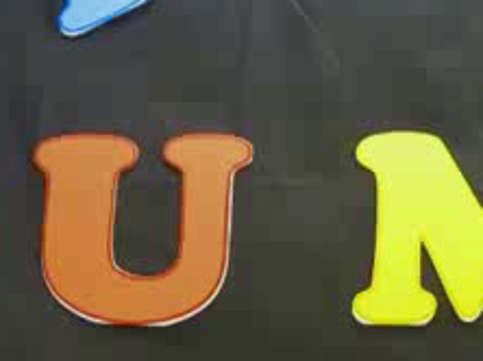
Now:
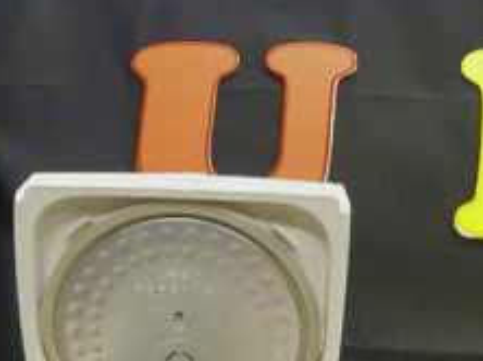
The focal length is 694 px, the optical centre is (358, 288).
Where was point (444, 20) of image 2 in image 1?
[340, 104]
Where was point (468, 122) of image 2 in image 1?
[364, 209]
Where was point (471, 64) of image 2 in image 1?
[365, 149]
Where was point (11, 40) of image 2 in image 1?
out of view
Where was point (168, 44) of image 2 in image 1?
[69, 137]
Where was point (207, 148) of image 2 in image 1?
[109, 244]
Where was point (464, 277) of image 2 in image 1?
out of view
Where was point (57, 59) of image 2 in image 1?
out of view
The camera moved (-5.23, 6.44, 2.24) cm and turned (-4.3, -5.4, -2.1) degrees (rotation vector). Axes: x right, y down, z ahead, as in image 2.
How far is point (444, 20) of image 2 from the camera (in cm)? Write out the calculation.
In image 1: (340, 104)
Lens distortion: too large to triangulate
Depth ≈ 93.4 cm
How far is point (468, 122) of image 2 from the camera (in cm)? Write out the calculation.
In image 1: (364, 209)
Lens distortion: too large to triangulate
Depth ≈ 93.2 cm
